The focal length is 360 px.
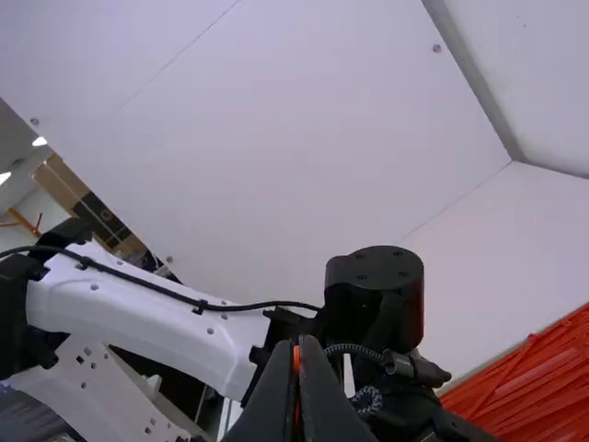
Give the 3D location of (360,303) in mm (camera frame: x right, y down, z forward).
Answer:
(44, 53, 244)

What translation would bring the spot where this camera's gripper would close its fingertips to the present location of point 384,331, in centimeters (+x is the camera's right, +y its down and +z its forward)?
(5.8, 3.5, 14.2)

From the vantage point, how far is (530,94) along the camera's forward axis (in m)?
0.639

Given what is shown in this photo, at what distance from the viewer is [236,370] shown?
27.1cm

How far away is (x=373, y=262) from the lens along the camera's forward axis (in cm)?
26.1

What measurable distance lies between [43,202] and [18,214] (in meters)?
0.221

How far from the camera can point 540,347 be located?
42.6 centimetres

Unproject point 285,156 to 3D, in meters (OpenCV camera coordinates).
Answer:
(-0.021, -0.148, 0.776)

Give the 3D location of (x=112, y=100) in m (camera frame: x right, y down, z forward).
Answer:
(-0.372, -0.253, 0.728)

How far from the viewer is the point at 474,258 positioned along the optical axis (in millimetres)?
636

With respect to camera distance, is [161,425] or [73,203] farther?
[73,203]

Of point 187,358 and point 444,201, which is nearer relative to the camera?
point 187,358

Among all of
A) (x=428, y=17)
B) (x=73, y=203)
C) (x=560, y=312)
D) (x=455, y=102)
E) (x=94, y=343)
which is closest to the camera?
(x=94, y=343)

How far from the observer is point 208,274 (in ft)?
2.792

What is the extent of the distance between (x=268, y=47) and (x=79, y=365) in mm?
630

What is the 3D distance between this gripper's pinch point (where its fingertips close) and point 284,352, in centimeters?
1.4

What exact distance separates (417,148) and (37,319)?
2.387ft

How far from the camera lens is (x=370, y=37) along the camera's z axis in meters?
0.713

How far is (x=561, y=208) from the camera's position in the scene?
0.596 metres

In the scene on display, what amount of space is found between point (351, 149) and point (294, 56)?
8.66 inches

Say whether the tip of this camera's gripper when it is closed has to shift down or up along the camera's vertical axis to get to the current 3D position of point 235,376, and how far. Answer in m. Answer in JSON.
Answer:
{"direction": "down", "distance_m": 0.080}

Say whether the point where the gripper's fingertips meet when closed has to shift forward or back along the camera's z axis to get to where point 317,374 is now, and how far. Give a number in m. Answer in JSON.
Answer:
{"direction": "back", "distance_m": 0.024}

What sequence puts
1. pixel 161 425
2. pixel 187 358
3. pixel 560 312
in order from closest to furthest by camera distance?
pixel 187 358 → pixel 161 425 → pixel 560 312

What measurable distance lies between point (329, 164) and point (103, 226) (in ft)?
7.518

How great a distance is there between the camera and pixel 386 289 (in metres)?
0.231

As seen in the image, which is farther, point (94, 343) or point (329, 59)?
point (329, 59)

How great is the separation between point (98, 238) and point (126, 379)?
2544 millimetres
